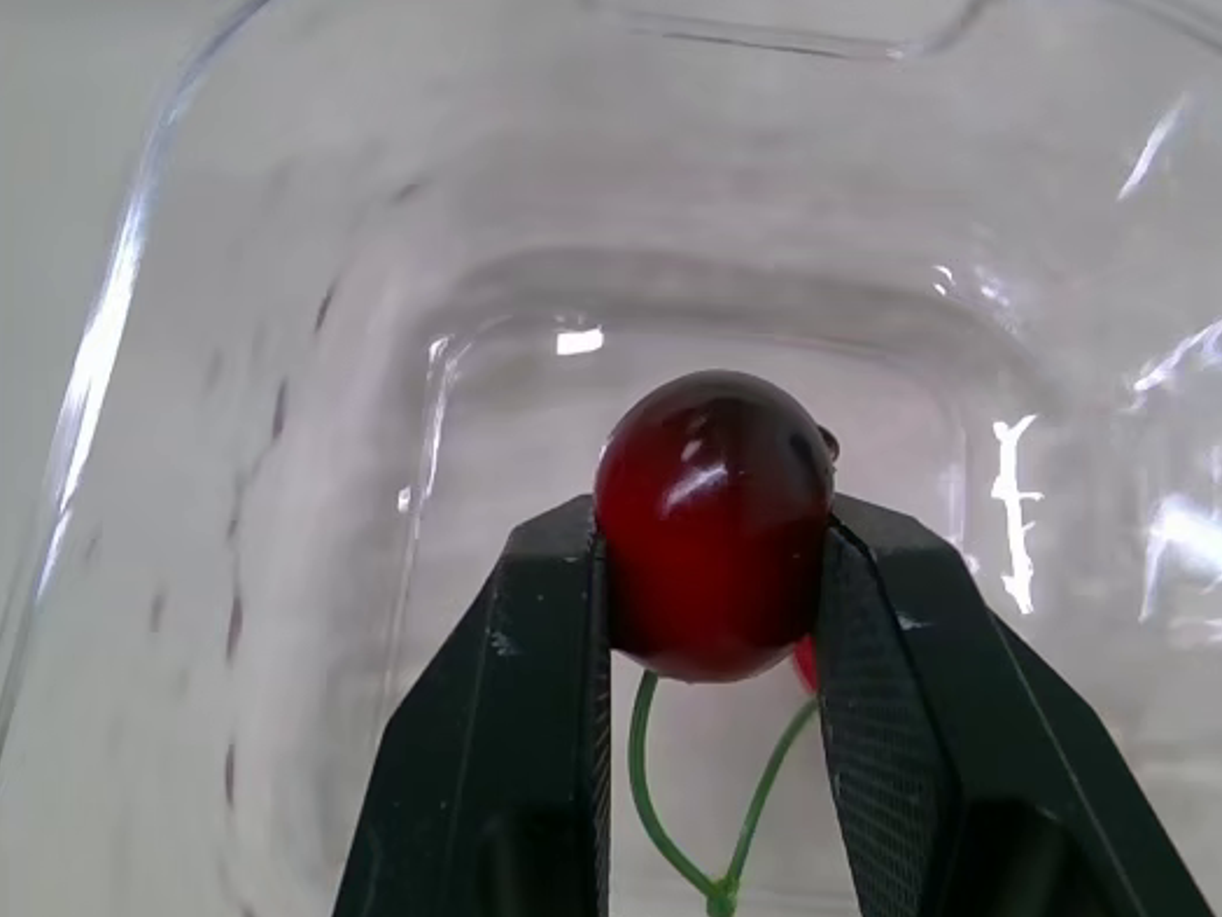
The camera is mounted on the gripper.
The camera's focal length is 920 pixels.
Hey, how wide's the dark red cherry? Roughly is fine. Say it as you would aloud. twenty-two millimetres
